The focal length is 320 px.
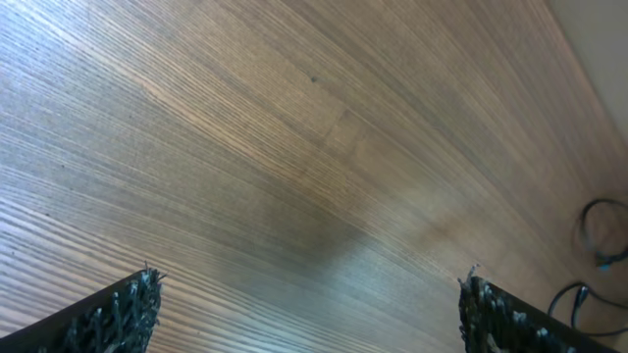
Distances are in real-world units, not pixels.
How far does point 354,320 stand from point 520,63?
40.6 cm

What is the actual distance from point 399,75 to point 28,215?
36.4 centimetres

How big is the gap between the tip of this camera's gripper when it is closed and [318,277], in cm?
28.6

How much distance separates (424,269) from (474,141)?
18.5 cm

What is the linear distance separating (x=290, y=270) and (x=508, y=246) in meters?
0.369

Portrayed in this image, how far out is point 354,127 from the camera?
34.5 cm

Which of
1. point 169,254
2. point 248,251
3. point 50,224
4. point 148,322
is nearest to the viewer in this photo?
point 148,322

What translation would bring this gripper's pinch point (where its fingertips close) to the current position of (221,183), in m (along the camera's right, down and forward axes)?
(-0.087, -0.028, 0.205)

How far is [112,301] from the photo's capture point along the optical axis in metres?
0.074

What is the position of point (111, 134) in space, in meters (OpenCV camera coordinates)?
(-0.165, -0.035, 0.256)

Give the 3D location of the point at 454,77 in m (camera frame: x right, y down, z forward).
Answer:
(0.170, -0.121, 0.385)

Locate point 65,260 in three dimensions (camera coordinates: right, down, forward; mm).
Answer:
(-207, 69, 262)

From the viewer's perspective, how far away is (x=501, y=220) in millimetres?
482

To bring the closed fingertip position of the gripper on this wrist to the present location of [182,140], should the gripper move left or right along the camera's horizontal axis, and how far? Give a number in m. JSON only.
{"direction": "left", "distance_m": 0.115}

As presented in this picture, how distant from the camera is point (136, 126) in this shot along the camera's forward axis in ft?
0.859

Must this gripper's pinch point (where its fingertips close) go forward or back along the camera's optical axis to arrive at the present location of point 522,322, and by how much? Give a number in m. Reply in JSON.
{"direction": "back", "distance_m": 0.025}

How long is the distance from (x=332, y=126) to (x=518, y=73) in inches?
11.36

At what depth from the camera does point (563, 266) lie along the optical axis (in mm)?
586

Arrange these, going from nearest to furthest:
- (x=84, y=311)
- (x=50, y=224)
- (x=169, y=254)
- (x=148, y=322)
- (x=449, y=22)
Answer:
(x=84, y=311), (x=148, y=322), (x=50, y=224), (x=169, y=254), (x=449, y=22)

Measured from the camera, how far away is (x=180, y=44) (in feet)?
0.857

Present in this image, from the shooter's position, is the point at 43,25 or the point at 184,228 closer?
the point at 43,25

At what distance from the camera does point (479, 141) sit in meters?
0.425

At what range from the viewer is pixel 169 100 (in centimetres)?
26.7

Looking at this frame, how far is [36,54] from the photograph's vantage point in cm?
22.7

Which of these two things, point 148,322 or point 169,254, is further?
point 169,254

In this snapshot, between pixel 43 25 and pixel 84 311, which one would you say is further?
pixel 43 25

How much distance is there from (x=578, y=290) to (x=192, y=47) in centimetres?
80.1
